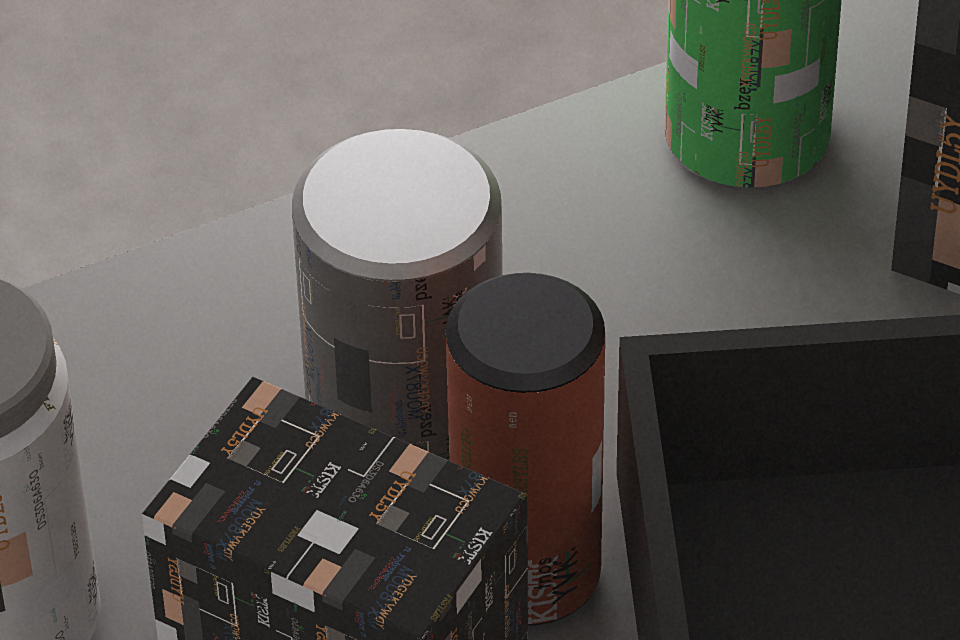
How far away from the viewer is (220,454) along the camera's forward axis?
112.5 cm

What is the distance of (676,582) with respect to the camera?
1217mm

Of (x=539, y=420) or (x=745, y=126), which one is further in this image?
(x=745, y=126)

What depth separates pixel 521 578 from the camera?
1139 mm

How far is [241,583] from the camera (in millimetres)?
1108

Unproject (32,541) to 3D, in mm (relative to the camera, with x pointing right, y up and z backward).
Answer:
(-149, -74, -1225)

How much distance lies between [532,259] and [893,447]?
17.1cm

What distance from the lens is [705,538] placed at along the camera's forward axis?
132.1 cm

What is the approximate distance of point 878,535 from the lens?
1321 millimetres

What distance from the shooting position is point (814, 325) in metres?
1.293

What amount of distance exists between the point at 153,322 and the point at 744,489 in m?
0.238

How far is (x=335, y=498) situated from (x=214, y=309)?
30.2 centimetres

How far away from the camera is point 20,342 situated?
47.08 inches

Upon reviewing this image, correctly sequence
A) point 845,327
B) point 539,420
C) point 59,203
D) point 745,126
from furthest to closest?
point 59,203 → point 745,126 → point 845,327 → point 539,420

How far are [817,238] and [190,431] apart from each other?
0.257 metres

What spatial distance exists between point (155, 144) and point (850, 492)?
4.924 ft

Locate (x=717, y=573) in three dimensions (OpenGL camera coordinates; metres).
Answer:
(0.085, -0.091, -1.310)

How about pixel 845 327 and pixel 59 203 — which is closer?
pixel 845 327

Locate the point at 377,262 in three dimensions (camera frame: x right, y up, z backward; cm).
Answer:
(-3.5, 2.0, -126.8)

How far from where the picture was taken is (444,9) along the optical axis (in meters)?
2.870

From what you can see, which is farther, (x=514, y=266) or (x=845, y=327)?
(x=514, y=266)

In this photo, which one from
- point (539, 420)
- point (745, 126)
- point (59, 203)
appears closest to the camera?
point (539, 420)

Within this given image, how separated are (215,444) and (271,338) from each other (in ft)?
0.878
